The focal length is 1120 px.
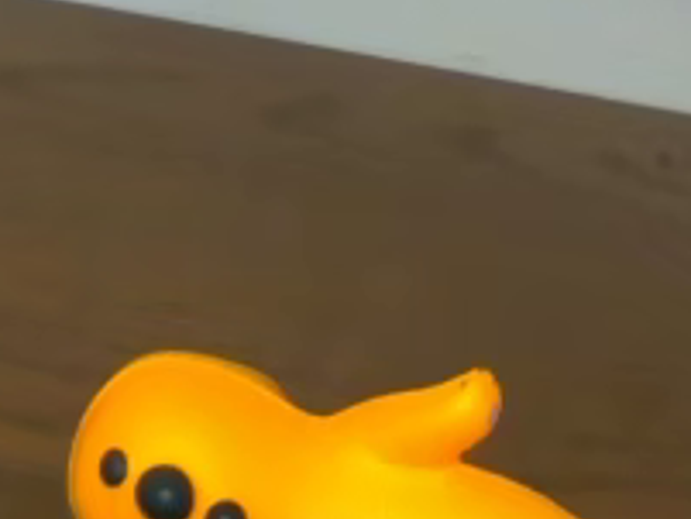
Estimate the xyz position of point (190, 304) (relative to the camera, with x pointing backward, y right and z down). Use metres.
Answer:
(-0.405, -0.057, 0.016)

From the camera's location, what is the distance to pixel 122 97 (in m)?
0.523

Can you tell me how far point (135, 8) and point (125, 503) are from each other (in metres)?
0.399

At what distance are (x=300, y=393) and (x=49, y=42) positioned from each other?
269 mm

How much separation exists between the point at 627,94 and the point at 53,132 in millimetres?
323

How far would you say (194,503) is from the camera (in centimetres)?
25.9

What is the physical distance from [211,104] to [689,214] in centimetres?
22.7

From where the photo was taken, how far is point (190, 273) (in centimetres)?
42.1

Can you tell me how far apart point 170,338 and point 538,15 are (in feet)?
1.048

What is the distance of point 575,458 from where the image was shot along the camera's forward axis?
0.386 m

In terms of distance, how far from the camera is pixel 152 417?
0.885 ft

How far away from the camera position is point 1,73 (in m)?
0.517

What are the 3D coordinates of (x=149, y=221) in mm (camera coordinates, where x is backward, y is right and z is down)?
(-443, -80, -15)

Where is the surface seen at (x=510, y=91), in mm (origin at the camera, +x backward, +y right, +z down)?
(-619, 86, -91)

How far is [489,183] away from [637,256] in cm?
7.1

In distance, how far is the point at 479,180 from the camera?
0.530m

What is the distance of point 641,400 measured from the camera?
1.383 feet

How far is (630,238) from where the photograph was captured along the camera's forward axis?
51.5 centimetres
